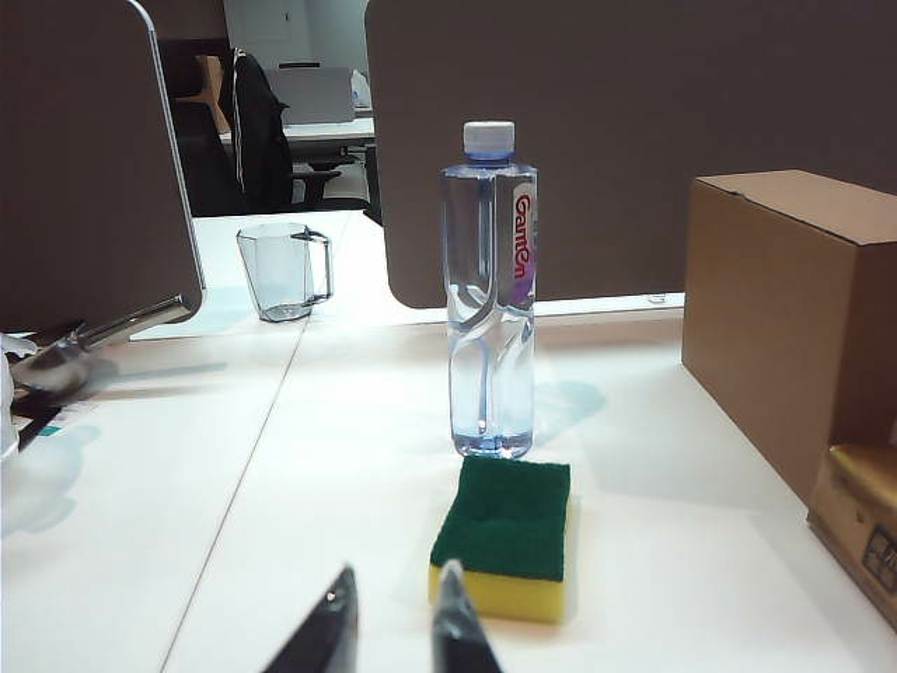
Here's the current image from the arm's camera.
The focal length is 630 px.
Query: For alignment with the box at (789,332), would you move the gripper left or right?
Result: right
Query: Need to know: does aligning with the bottle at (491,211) require a leftward move of the jaws?
Result: nope
Query: What is the distance that the fingertips are from the sponge, in centimetres?
Result: 28.3 centimeters
Query: How much more forward travel do the fingers need to be level with the box at (789,332), in centimetres?
Result: 29.1 centimeters
